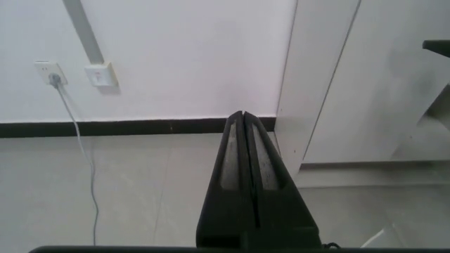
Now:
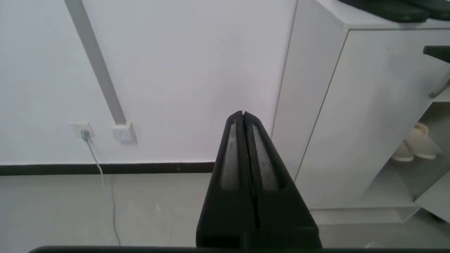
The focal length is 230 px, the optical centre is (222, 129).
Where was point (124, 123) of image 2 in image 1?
[102, 62]
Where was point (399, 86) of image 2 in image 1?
out of view
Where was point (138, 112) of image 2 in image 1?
[118, 45]
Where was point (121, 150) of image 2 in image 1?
[102, 102]
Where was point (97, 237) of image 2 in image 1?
[69, 205]
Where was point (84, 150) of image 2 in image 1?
[57, 103]
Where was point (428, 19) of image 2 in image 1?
out of view
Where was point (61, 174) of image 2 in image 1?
[32, 137]
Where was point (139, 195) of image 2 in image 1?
[124, 159]
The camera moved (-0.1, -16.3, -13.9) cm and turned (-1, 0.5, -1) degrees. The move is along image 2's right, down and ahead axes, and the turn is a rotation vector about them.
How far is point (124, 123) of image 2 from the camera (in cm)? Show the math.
Match in image 1: (102, 62)
Lens distortion: small
With the camera's turn undone = (102, 62) rotated by (1, -0.5, 1) degrees = (100, 55)
Parallax in y = 55 - 123 = -68 px
Pixels from centre = 55 - 129 = -74 px
Depth = (focal length * move down - pixels from centre * move ahead) / parallax = (230 * (-16.3) - (-74) * (-13.9)) / (-68) = (-3749 - 1028.6) / (-68) = -4777.6 / (-68) = 70.3 cm
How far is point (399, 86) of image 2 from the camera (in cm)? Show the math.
Match in image 1: out of view, so can't triangulate
Estimated depth ~ 38.5 cm
